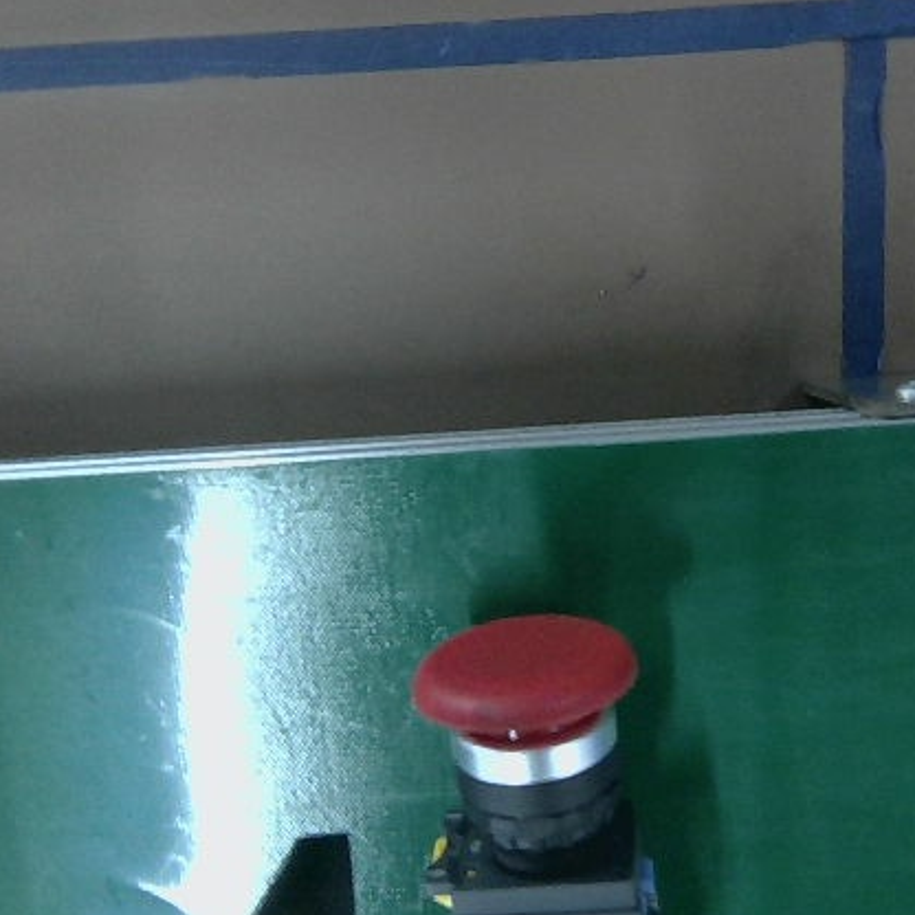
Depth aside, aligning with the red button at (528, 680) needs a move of 1 inch left and 1 inch up.
